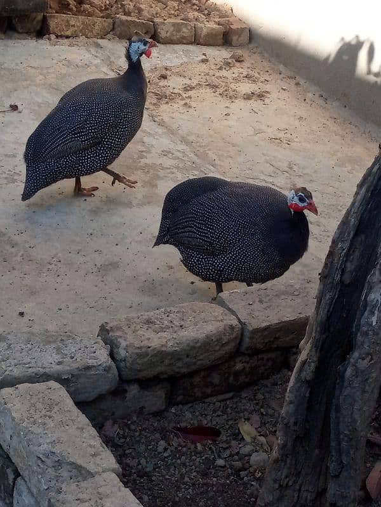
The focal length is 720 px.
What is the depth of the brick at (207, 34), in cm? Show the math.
Endpoints: (194, 34), (224, 34)
True size: about 31.4 cm
Size in the image = 224 - 194 = 30 px
Distance = focal length * true size / size in the image = 720 * 31.4 / 30 = 753.6 cm
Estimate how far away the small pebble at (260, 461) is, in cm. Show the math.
Endpoints: (249, 460), (268, 460)
True size: about 6.7 cm
Size in the image = 268 - 249 = 19 px
Distance = focal length * true size / size in the image = 720 * 6.7 / 19 = 253.9 cm
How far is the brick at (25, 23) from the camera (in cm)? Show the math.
Endpoints: (11, 22), (42, 19)
True size: about 31.9 cm
Size in the image = sqrt((42 - 11)^2 + (22 - 19)^2) = 31 px
Distance = focal length * true size / size in the image = 720 * 31.9 / 31 = 740.9 cm
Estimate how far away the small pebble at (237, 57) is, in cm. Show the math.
Endpoints: (229, 58), (244, 58)
True size: about 15.6 cm
Size in the image = 244 - 229 = 15 px
Distance = focal length * true size / size in the image = 720 * 15.6 / 15 = 748.8 cm
